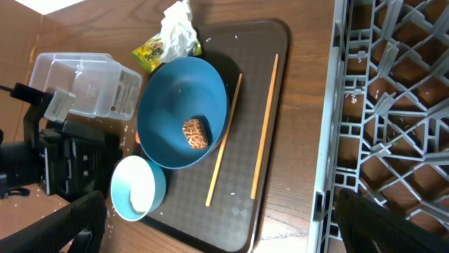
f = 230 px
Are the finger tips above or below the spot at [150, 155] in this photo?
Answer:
Below.
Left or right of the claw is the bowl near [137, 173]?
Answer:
Left.
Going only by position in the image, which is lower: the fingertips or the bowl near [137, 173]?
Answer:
The fingertips.
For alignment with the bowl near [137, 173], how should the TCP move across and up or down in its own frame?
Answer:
0.174 meters left / 0.209 meters down.
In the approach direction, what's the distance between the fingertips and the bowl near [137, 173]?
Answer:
0.307 meters.
